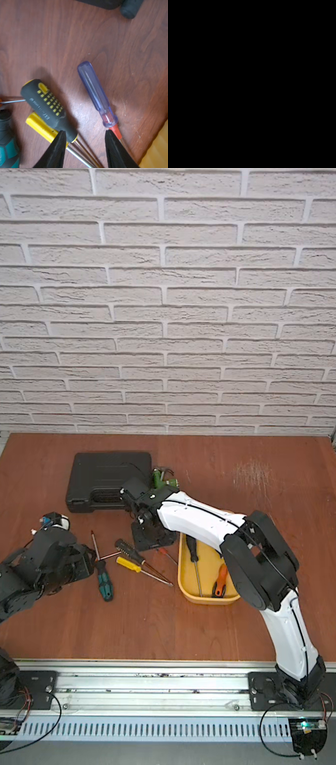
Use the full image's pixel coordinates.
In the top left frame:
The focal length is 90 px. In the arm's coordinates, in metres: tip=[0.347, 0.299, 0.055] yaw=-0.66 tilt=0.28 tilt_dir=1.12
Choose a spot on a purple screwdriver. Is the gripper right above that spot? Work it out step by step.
Purple screwdriver: pixel (94, 88)
Where the gripper would land: (88, 113)
Gap right in the picture ≈ 0.008 m
Gap up in the picture ≈ 0.039 m
Picture right, in the arm's axes = (cos(yaw), sin(yaw)) = (cos(-0.66), sin(-0.66)) = (0.790, -0.613)
Picture up, in the arm's axes = (-sin(yaw), cos(yaw)) = (0.613, 0.790)
Move = gap right · picture right + gap up · picture up = 0.008 · (0.790, -0.613) + 0.039 · (0.613, 0.790) = (0.030, 0.026) m
New position = tip + move = (0.347, 0.299) + (0.030, 0.026) = (0.377, 0.325) m
Distance to move = √(0.030² + 0.026²) = 0.040 m
Lined up (within 0.02 m)? 0.040 ≥ 0.02, so no
